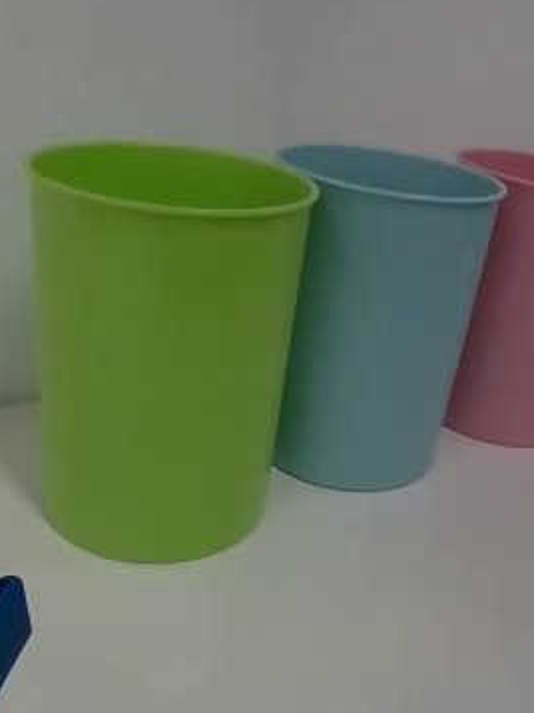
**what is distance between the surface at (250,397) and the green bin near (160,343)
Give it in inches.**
My estimate is 2.6 inches.

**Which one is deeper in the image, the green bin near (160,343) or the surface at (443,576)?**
The surface at (443,576) sits farther back.

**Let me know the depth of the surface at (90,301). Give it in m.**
Close to 0.398 meters.

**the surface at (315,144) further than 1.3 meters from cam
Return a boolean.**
false

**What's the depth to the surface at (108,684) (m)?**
Estimated at 0.374 meters.

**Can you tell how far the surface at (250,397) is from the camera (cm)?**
43.9 centimeters or so.

